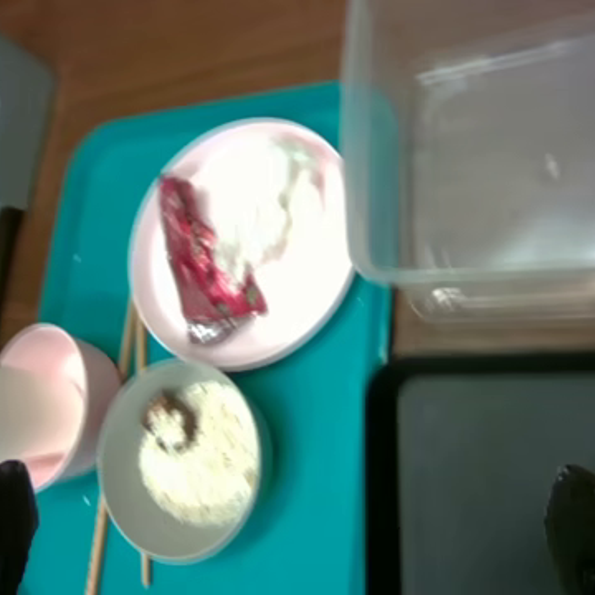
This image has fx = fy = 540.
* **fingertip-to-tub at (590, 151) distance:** 12.3 in
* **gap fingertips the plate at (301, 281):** 11.1 in
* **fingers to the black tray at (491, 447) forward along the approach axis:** 6.7 in
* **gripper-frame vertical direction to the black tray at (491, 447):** down
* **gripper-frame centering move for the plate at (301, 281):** right: 0.3 in, down: 3.0 in
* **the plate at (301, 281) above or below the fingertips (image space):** above
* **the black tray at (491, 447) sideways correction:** right: 4.5 in
